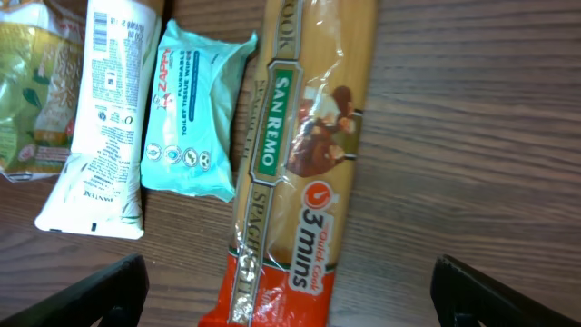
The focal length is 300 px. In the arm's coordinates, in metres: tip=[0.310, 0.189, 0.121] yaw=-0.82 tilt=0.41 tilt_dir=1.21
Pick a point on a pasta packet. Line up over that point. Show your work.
Pasta packet: at (297, 167)
Spot straight below the gripper: (316, 207)
Gap right in the picture ≈ -0.012 m
Gap up in the picture ≈ 0.026 m
Picture right, in the arm's axes = (cos(yaw), sin(yaw)) = (cos(-0.82), sin(-0.82)) = (0.682, -0.731)
Picture up, in the arm's axes = (-sin(yaw), cos(yaw)) = (0.731, 0.682)
Move = gap right · picture right + gap up · picture up = -0.012 · (0.682, -0.731) + 0.026 · (0.731, 0.682) = (0.011, 0.027) m
Goal = tip + move = (0.310, 0.189) + (0.011, 0.027) = (0.321, 0.216) m
Length of the move = √(0.011² + 0.027²) = 0.029 m
Lined up before the move (within 0.02 m)? 0.029 ≥ 0.02, so no
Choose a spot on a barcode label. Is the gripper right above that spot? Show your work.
Barcode label: at (100, 17)
Spot straight below the gripper: (316, 207)
Gap right in the picture ≈ -0.153 m
Gap up in the picture ≈ 0.128 m
Picture right, in the arm's axes = (cos(yaw), sin(yaw)) = (cos(-0.82), sin(-0.82)) = (0.682, -0.731)
Picture up, in the arm's axes = (-sin(yaw), cos(yaw)) = (0.731, 0.682)
Move = gap right · picture right + gap up · picture up = -0.153 · (0.682, -0.731) + 0.128 · (0.731, 0.682) = (-0.011, 0.199) m
Goal = tip + move = (0.310, 0.189) + (-0.011, 0.199) = (0.299, 0.388) m
Length of the move = √((-0.011)² + 0.199²) = 0.199 m
Lined up (within 0.02 m)? 0.199 ≥ 0.02, so no
